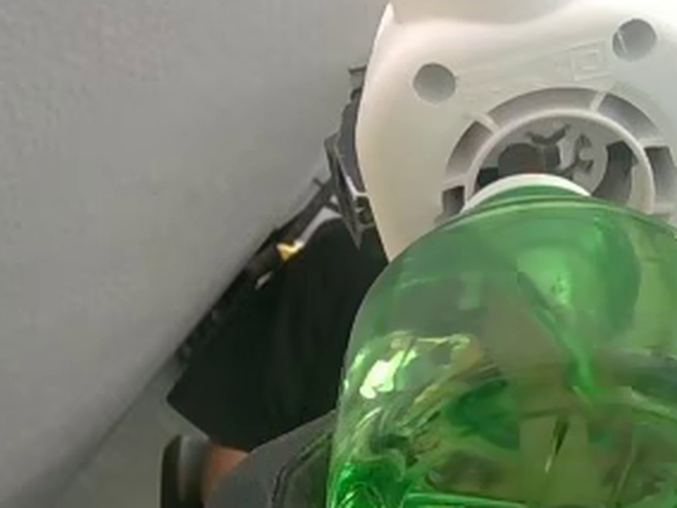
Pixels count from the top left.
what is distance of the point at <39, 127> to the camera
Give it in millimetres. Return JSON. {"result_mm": 712}
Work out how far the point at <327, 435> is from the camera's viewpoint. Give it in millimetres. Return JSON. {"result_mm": 95}
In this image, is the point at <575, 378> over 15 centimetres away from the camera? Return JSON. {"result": false}
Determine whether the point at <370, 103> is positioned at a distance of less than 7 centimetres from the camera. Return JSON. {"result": false}
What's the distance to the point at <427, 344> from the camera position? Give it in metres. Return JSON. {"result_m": 0.09}
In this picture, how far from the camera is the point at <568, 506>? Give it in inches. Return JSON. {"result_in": 3}
